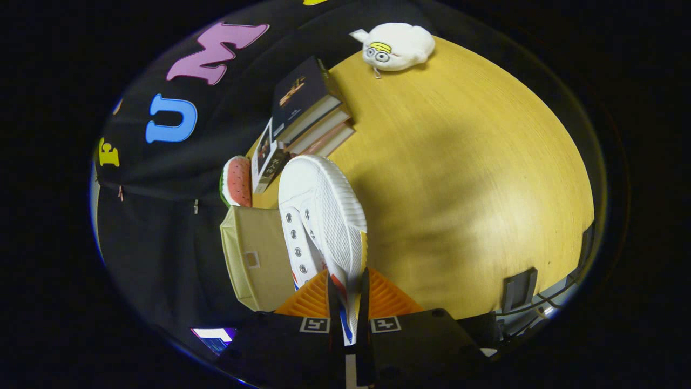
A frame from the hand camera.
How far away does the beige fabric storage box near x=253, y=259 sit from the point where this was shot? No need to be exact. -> 0.31 m.
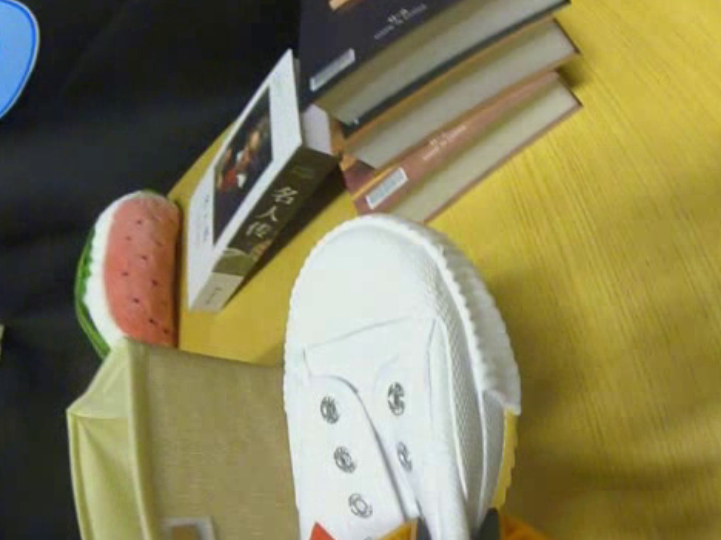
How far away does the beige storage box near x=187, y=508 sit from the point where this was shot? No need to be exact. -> 0.23 m.
